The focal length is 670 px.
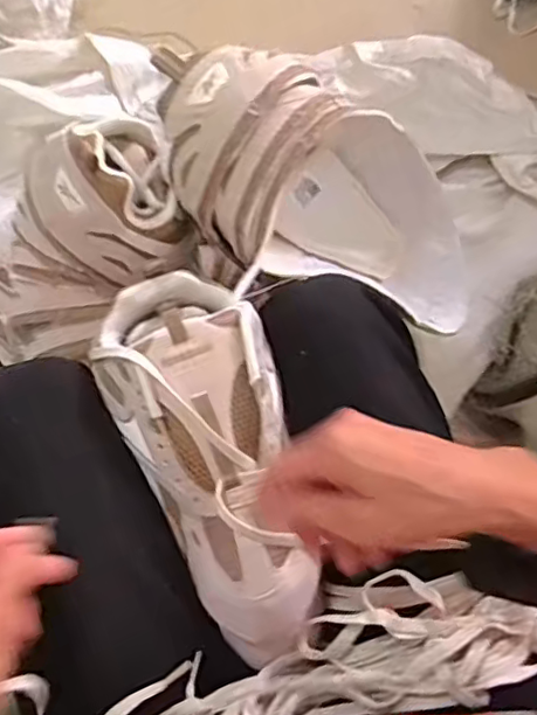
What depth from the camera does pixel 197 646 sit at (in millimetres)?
427

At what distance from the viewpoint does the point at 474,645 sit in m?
0.412

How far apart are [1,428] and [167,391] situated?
0.110 m

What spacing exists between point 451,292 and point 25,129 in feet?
1.917

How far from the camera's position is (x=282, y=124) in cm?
47.4

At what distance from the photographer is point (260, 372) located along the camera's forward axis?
1.428 feet

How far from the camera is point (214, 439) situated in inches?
16.63

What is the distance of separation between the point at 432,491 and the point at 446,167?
73.6cm

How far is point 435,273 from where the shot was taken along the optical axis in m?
0.602

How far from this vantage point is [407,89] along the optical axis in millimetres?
918

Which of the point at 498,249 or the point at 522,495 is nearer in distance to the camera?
the point at 522,495

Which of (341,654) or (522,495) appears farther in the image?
(341,654)

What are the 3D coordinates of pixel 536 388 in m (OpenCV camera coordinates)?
(0.337, 0.039, 0.871)

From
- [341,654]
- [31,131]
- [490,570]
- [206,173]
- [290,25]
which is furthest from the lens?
[290,25]

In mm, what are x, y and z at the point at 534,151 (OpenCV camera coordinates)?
(363, -284, 939)

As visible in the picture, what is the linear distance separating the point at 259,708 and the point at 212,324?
240 mm

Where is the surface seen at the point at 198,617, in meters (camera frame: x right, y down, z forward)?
(-0.046, 0.169, 0.437)

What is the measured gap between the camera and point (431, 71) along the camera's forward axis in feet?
3.083

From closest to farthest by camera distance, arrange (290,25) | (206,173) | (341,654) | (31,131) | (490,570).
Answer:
(490,570)
(341,654)
(206,173)
(31,131)
(290,25)

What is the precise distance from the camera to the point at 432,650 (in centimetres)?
40.0

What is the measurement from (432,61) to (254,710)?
859 millimetres

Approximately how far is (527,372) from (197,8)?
81.9cm

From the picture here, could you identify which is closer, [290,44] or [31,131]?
[31,131]
